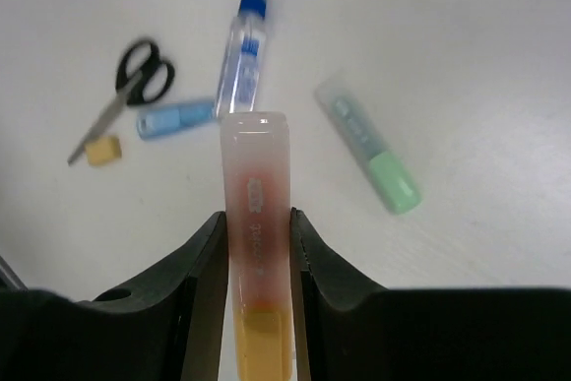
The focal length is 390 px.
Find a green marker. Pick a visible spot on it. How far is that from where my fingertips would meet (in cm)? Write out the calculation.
Where the fingertips would meet: pixel (260, 219), depth ~ 14.9 cm
Green marker: pixel (387, 173), depth ~ 28.2 cm
Ahead = object depth - fingertip depth = 28.2 - 14.9 = 13.3 cm
Right of the fingertips ~ 8.7 cm
Down from the fingertips ~ -1.6 cm
Distance = sqrt(ahead**2 + right**2 + down**2) = sqrt(13.3**2 + 8.7**2 + (-1.6)**2) = 16.0 cm
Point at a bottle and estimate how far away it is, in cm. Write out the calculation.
Position in the image: (247, 35)
Edges: (227, 42), (262, 48)
Size in the image = sqrt((262 - 227)**2 + (48 - 42)**2) = 36 px
Actual size ~ 2.9 cm
Distance = focal length * actual size / size in the image = 390 * 2.9 / 36 = 31.4 cm
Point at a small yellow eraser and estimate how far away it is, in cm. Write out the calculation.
Position in the image: (102, 151)
Edges: (99, 138), (107, 161)
Size in the image = sqrt((107 - 99)**2 + (161 - 138)**2) = 24 px
Actual size ~ 2.5 cm
Distance = focal length * actual size / size in the image = 390 * 2.5 / 24 = 40.6 cm
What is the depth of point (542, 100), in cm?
26.3
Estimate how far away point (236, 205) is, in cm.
13.8
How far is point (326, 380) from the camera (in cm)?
6.2
